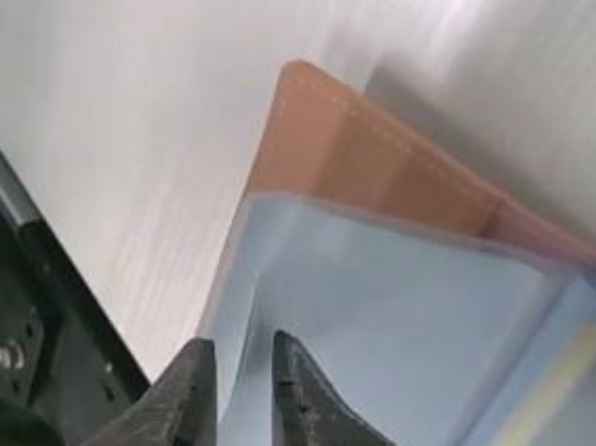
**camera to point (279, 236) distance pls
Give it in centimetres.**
16.2 cm

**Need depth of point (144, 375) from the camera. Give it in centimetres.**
31.1 cm

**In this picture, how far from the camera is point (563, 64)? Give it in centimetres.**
16.0 cm

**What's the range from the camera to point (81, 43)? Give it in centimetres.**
29.2 cm

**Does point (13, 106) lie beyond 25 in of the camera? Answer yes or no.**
no

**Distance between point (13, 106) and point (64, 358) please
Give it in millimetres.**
109 mm

